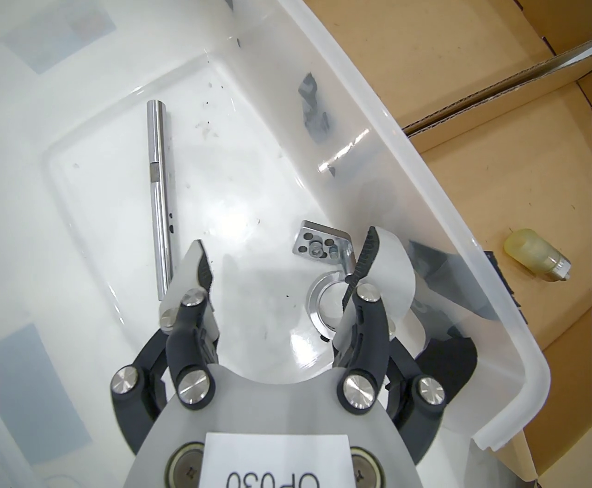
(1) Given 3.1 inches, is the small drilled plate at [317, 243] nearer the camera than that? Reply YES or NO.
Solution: NO
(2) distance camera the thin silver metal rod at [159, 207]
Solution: 6.8 inches
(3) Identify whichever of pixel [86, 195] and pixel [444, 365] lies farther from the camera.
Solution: pixel [86, 195]
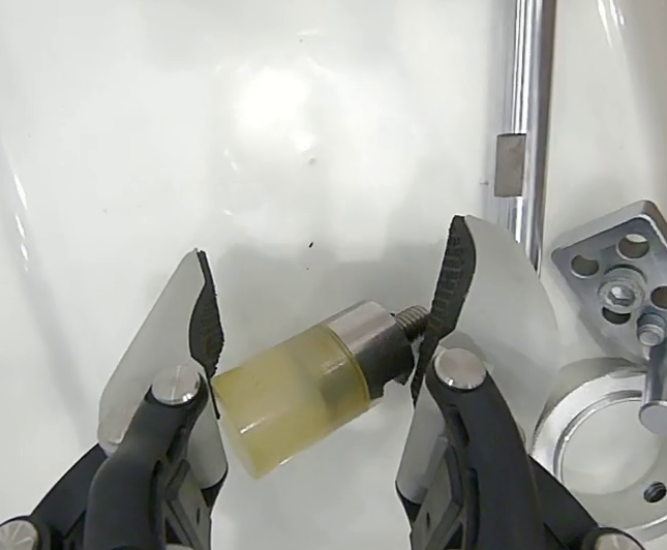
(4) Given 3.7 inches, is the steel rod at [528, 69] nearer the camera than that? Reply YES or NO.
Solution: NO
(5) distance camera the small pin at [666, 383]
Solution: 4.8 inches
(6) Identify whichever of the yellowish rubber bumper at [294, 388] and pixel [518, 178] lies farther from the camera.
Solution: pixel [518, 178]
